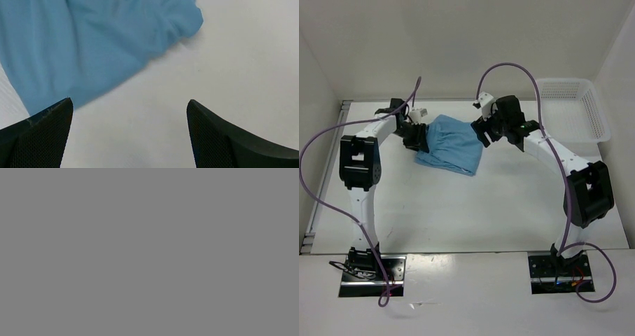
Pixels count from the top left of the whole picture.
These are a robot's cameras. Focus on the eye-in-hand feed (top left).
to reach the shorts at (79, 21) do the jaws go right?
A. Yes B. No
B
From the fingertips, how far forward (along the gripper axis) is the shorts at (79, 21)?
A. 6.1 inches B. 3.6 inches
A
